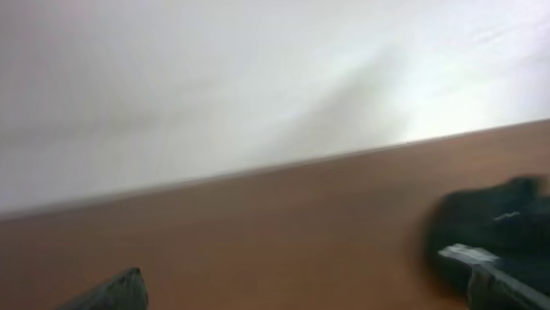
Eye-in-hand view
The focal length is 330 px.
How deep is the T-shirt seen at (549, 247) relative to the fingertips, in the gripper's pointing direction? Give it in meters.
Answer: 0.231 m.
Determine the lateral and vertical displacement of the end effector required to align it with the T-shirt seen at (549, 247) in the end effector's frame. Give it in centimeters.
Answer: Right by 27.9 cm, then down by 18.2 cm.
